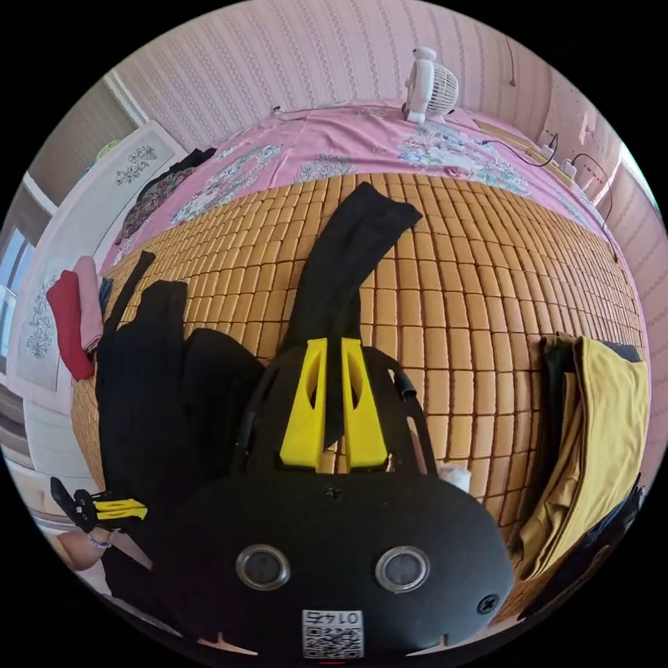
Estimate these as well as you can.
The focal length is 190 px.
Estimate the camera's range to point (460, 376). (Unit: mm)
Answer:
144
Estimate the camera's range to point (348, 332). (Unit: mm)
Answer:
172
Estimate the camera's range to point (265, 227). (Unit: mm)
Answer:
241
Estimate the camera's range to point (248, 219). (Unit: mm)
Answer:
257
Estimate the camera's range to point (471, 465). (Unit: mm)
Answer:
120
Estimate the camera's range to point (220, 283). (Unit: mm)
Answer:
225
